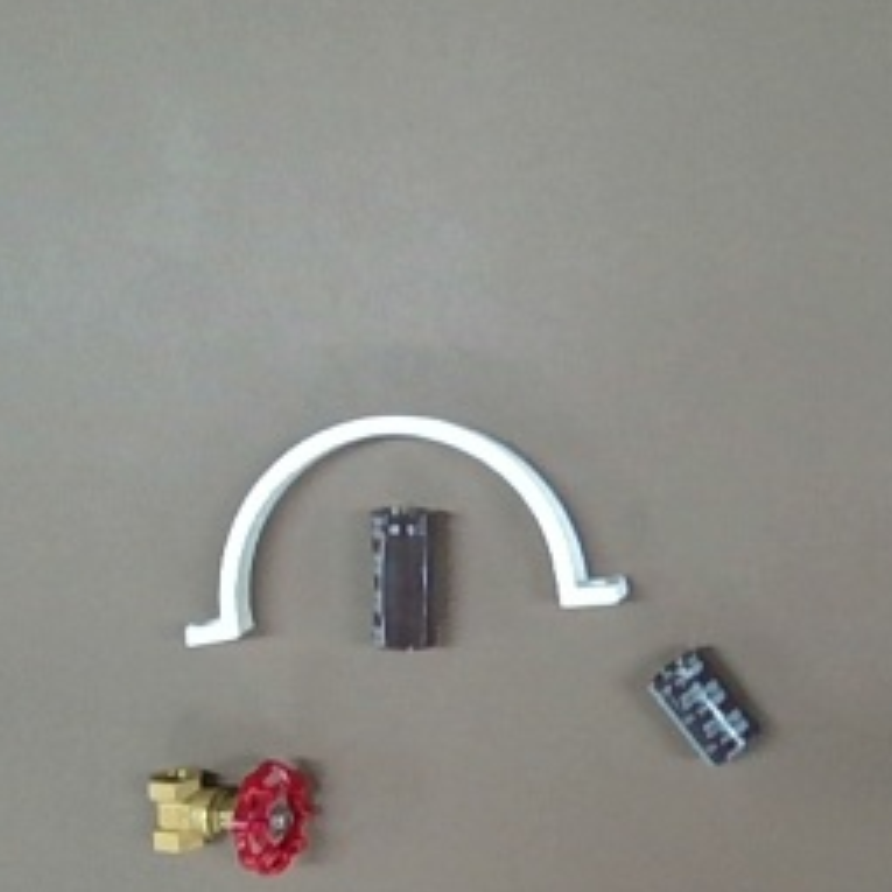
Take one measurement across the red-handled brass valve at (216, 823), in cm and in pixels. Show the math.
Actual size ≈ 7.5 cm
Edges: (156, 830), (312, 813)
Size in the image = √((312 - 156)² + (830 - 813)²) = 157 px
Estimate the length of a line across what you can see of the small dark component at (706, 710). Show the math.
Actual size ≈ 5.1 cm
Edges: (672, 660), (737, 755)
Size in the image = √((737 - 672)² + (755 - 660)²) = 115 px
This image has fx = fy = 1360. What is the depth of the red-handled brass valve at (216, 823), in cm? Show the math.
Distance = focal length × actual size / size in the image = 1360 × 7.5 / 157 = 65.0 cm
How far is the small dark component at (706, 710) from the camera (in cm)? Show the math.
Distance = focal length × actual size / size in the image = 1360 × 5.1 / 115 = 60.3 cm
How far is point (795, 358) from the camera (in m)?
0.592
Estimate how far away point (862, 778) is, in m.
0.620
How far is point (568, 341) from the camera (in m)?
0.600
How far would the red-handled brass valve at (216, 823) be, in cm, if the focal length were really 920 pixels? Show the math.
Distance = focal length × actual size / size in the image = 920 × 7.5 / 157 = 43.9 cm
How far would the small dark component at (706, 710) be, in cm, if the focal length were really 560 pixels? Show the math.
Distance = focal length × actual size / size in the image = 560 × 5.1 / 115 = 24.8 cm
